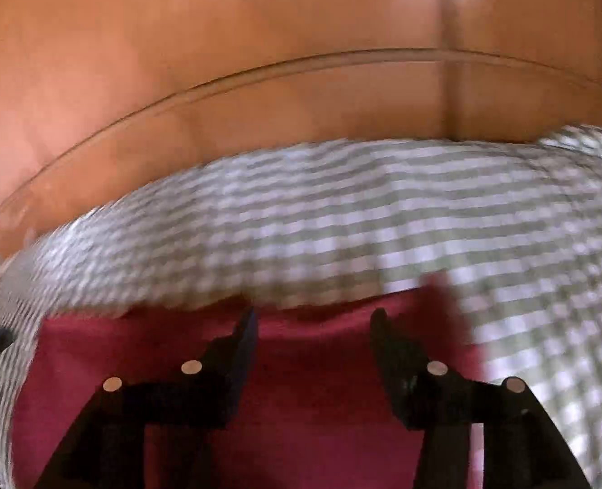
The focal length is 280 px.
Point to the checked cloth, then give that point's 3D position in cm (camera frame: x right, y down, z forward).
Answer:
(402,215), at (9.9, -2.9, 25.9)

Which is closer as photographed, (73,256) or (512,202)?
(512,202)

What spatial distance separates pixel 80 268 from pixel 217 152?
0.30 metres

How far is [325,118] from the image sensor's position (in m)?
0.38

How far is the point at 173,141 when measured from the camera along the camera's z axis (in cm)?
40.7

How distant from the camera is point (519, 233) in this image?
22.0 centimetres

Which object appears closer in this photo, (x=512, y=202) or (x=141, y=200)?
(x=512, y=202)

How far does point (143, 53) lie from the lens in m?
0.29

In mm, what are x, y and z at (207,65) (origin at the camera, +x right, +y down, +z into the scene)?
(-135, -255, 320)

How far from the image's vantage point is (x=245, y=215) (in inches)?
12.21

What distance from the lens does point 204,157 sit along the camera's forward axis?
429 millimetres

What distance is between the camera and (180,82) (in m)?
0.34

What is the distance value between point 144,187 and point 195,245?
0.742ft

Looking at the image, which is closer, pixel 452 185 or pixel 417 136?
pixel 452 185

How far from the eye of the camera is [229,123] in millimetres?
388

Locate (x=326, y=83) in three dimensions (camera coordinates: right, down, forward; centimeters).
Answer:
(3.5, -22.6, 34.4)

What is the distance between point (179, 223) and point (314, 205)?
171mm

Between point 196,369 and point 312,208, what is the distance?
0.23 metres
